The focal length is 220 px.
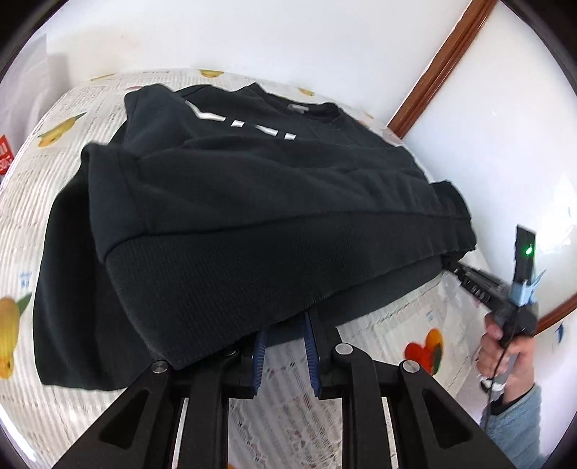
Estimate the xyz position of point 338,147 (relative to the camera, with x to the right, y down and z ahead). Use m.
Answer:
(0.058, -0.111, 0.222)

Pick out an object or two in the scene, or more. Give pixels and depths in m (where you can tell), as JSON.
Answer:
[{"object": "black sweatshirt", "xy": [252, 202]}, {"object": "fruit-print tablecloth", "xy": [415, 325], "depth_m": 0.175}]

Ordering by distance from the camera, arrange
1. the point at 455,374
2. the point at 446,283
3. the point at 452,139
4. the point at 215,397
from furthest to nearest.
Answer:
the point at 452,139
the point at 446,283
the point at 455,374
the point at 215,397

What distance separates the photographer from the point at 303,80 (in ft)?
1.457

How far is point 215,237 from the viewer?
0.096 meters

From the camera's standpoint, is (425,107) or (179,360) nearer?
(179,360)

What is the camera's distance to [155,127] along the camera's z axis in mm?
143

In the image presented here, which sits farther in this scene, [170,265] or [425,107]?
[425,107]

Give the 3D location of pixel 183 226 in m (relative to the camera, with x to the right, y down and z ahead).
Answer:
(-0.045, -0.010, 0.090)

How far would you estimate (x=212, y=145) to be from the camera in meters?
0.159

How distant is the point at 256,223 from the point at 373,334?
122 millimetres

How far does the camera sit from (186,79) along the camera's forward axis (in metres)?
0.278

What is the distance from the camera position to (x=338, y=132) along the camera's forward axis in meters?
0.325

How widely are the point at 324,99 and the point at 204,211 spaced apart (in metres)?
0.533

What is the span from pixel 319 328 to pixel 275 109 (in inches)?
12.05

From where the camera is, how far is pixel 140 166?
0.313 feet

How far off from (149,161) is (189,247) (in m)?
0.062

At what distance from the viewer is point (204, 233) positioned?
9.6cm
